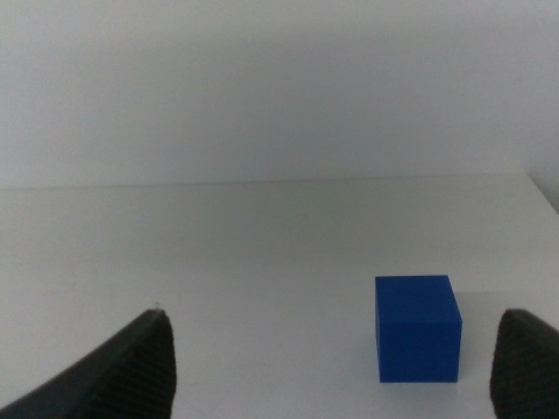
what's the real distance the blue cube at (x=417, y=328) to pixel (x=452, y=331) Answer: Straight line: 2.1 cm.
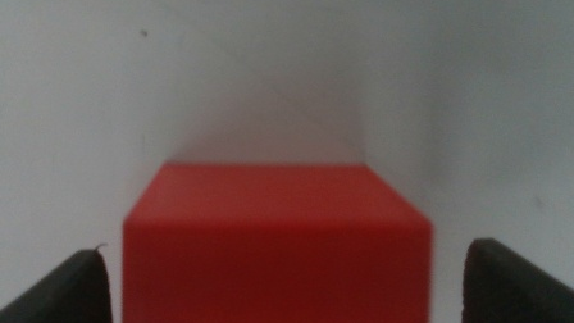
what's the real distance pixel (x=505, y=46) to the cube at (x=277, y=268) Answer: Straight line: 8.8 cm.
